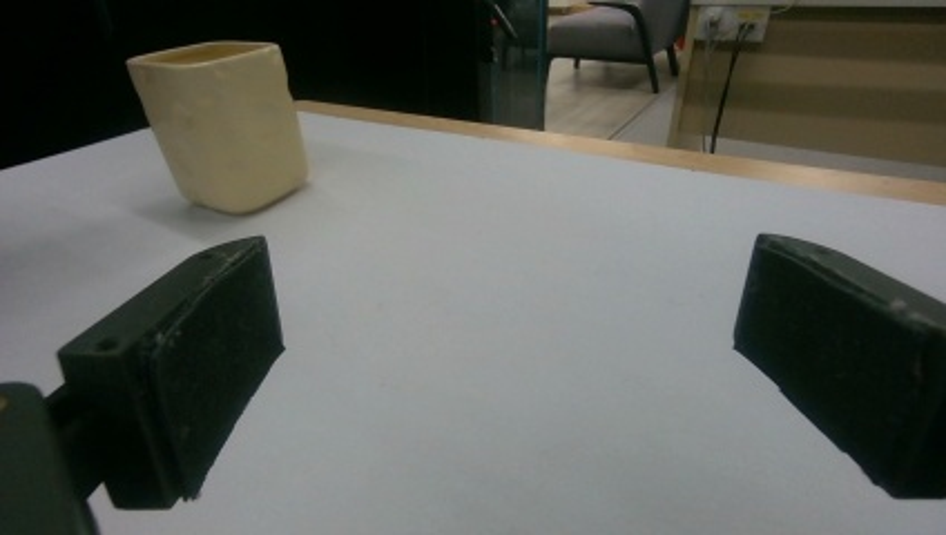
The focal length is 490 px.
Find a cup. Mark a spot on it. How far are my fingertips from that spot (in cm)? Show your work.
Where the fingertips would meet: pixel (510, 295), depth ≈ 11.2 cm
Cup: pixel (210, 85), depth ≈ 31.6 cm
Ahead = object depth − fingertip depth = 31.6 − 11.2 = 20.4 cm
Right of the fingertips ≈ -18.0 cm
Down from the fingertips ≈ -12.5 cm
Distance = √(ahead² + right² + down²) = √(20.4² + (-18.0)² + (-12.5)²) = 29.9 cm
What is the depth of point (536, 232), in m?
0.328
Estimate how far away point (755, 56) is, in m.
1.315
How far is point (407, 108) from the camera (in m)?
1.529
